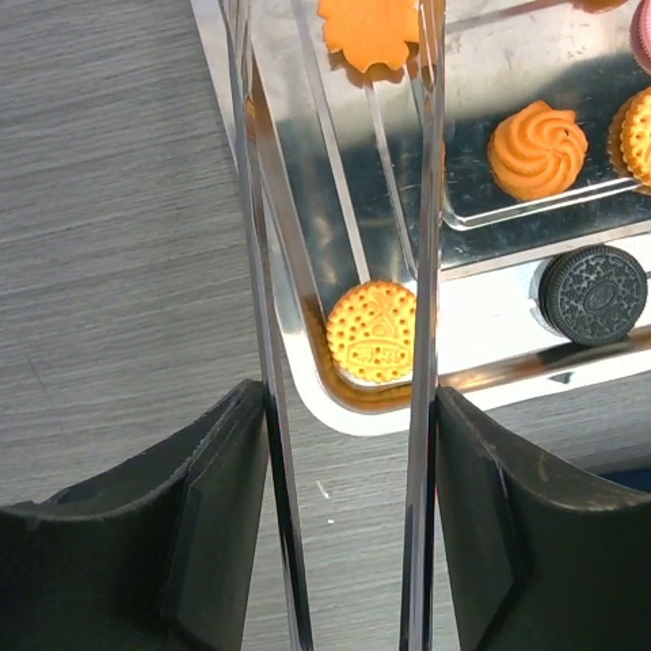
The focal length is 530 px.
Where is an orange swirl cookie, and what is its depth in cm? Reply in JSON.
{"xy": [539, 148], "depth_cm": 22.7}
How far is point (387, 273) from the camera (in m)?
0.251
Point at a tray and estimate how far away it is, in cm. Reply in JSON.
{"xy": [337, 132], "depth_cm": 24.1}
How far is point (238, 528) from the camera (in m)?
0.109
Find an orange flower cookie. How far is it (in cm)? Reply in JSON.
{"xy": [373, 33], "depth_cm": 22.1}
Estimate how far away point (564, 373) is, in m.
0.248
